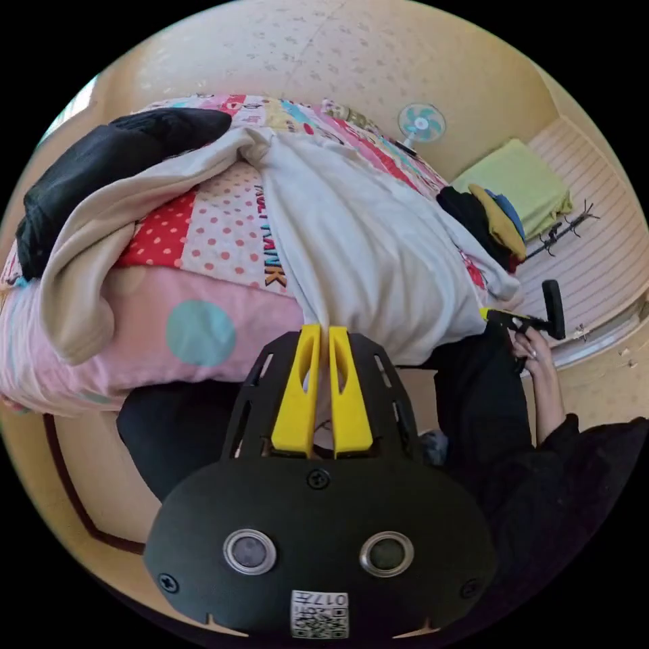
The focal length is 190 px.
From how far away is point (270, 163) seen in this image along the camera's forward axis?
0.28 meters

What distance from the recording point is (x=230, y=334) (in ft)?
0.58

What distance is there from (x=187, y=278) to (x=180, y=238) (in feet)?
0.19

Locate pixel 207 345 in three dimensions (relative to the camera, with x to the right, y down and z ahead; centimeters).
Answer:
(-11.8, 1.3, 16.4)

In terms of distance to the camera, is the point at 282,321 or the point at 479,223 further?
the point at 479,223

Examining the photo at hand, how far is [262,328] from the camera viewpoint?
190mm

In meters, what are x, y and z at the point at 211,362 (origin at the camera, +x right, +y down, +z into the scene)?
(-0.117, 0.030, 0.170)

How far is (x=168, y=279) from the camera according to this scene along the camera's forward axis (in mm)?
147

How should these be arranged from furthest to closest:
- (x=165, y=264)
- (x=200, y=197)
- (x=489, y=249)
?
(x=489, y=249)
(x=200, y=197)
(x=165, y=264)

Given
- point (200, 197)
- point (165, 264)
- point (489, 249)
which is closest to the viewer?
point (165, 264)

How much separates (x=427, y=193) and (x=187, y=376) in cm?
111.7

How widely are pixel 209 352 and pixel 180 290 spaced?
0.226 feet

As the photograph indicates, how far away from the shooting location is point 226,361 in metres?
0.18

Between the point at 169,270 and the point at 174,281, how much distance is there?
0.051ft

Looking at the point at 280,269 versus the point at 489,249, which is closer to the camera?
the point at 280,269

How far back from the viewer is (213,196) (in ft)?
0.69

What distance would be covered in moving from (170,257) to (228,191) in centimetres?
15.6

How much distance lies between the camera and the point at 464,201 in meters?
0.66

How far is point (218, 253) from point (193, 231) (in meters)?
0.05

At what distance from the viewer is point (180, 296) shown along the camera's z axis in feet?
0.50

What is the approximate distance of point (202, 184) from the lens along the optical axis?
21.0 cm

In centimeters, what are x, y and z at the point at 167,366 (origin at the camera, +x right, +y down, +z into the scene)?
(-15.7, 3.4, 14.7)
